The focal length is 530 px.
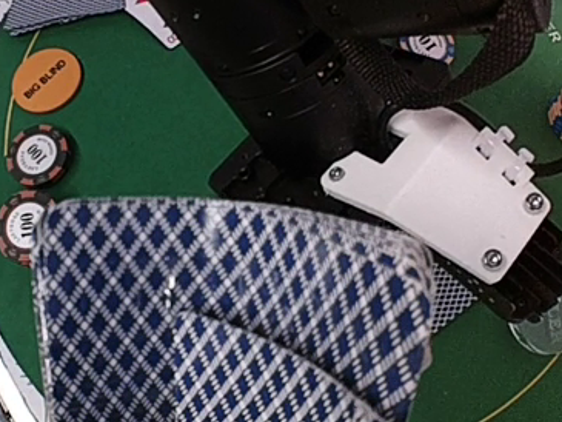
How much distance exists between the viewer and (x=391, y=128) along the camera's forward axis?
0.19m

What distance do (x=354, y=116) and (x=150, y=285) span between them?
132mm

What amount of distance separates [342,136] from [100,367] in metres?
0.14

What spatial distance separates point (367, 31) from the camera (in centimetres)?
13.2

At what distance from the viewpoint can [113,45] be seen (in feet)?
1.06

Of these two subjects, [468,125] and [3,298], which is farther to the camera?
[3,298]

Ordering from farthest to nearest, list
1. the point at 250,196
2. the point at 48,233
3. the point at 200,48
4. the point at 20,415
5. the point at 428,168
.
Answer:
1. the point at 20,415
2. the point at 250,196
3. the point at 428,168
4. the point at 200,48
5. the point at 48,233

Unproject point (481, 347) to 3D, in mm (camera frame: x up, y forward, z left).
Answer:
(-77, 283, -117)

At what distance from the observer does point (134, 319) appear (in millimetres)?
67

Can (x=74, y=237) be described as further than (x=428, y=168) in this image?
No

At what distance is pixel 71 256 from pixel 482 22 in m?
0.10

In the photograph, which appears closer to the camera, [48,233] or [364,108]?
[48,233]

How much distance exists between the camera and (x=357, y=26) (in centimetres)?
13.1

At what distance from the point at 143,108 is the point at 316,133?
16.3cm

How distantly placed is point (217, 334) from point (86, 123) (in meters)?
0.27

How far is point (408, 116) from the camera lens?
191 mm

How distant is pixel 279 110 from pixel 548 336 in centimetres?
22.0

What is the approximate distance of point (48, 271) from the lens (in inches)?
2.53

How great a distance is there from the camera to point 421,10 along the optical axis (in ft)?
0.38

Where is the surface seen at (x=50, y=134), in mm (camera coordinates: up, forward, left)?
(46, 291, 138)

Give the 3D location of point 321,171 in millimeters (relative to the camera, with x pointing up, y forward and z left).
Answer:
(15, 200, -15)

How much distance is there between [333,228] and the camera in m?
0.06

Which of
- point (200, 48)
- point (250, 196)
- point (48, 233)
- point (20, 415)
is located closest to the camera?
point (48, 233)
